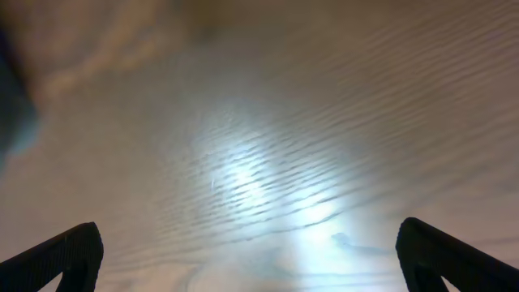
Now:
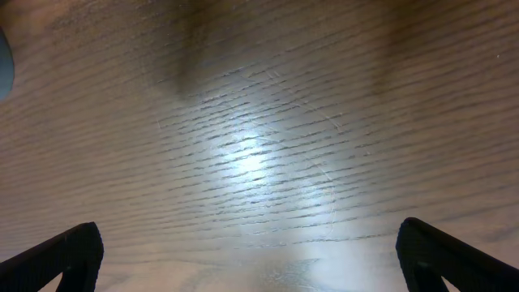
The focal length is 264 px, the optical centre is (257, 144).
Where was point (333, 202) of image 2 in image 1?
[285, 197]
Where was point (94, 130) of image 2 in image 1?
[97, 159]
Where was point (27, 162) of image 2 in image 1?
[45, 189]
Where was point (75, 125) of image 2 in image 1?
[82, 156]
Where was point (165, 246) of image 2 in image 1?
[160, 250]
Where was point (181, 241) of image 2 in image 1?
[172, 244]
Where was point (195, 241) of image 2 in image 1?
[184, 243]
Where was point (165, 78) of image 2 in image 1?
[146, 115]
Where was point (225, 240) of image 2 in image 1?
[207, 239]
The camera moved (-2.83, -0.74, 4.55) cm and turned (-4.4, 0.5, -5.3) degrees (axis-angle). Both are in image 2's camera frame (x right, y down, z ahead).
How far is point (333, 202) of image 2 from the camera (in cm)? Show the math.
In image 1: (285, 197)
Lens distortion: small
Without the rotation = (285, 197) rotated by (4.4, -0.5, 5.3) degrees = (278, 178)
Parallax in x = 278 − 333 = -55 px
Pixels from centre = 278 − 257 = 21 px
Depth = (focal length × move right − pixels from centre × move ahead) ÷ parallax = (264 × (-2.83) − 21 × 4.55) ÷ (-55) = (-747.12 − 95.55) ÷ (-55) = -842.67 ÷ (-55) = 15.3 cm
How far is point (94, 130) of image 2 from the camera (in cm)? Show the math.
In image 1: (97, 159)
Lens distortion: small
Without the rotation = (97, 159) rotated by (4.4, -0.5, 5.3) degrees = (94, 124)
Parallax in y = 124 − 130 = -6 px, too small to triangulate
Depth by eye ≈ 15.4 cm
